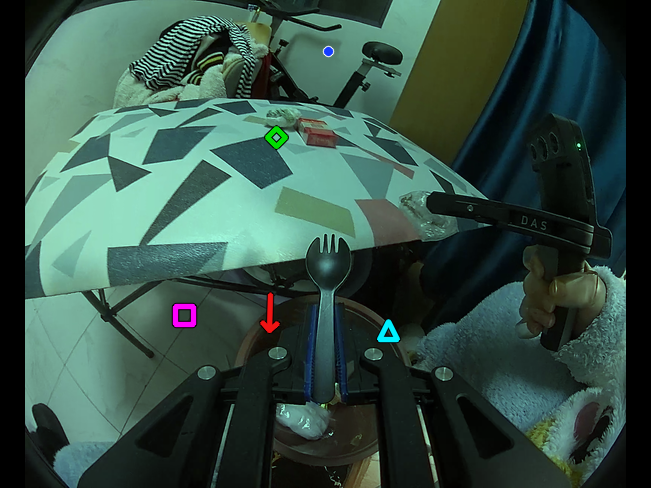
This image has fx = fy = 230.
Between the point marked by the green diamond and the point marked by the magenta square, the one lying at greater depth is the point marked by the magenta square.
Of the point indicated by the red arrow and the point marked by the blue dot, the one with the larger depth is the point marked by the blue dot.
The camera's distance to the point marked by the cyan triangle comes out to 35.0 cm.
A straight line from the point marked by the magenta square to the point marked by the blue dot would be 154.7 cm long.
